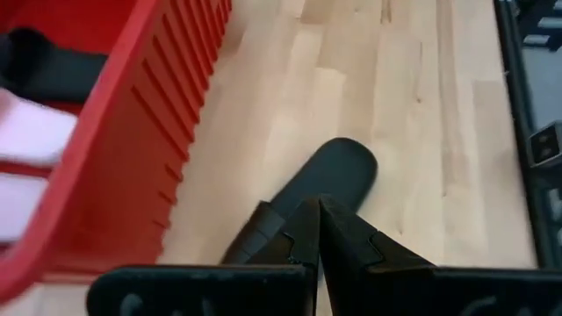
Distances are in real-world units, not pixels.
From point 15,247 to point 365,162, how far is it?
31.6 cm

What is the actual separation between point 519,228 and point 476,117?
6.26 inches

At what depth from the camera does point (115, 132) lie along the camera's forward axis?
22.1cm

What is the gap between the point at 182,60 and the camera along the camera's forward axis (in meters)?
0.34

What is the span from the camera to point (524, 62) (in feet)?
1.41

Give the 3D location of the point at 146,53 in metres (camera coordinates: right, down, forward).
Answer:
(-0.118, -0.092, 0.243)

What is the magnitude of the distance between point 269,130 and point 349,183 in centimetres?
14.7

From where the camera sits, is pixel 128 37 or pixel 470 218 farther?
pixel 470 218

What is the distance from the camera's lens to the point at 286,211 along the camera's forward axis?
329 millimetres

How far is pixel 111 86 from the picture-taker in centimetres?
20.6

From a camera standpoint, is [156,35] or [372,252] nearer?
[372,252]

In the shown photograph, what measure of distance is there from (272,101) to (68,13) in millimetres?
458

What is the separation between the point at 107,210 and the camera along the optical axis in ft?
0.78

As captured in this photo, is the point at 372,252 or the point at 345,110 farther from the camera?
the point at 345,110

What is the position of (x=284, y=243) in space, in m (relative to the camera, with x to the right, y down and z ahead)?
(0.000, 0.020, 0.068)

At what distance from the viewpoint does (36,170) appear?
379 mm

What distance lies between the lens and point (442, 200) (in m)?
0.35

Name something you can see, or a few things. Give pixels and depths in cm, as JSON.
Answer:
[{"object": "black slide", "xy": [329, 174], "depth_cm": 35.1}]
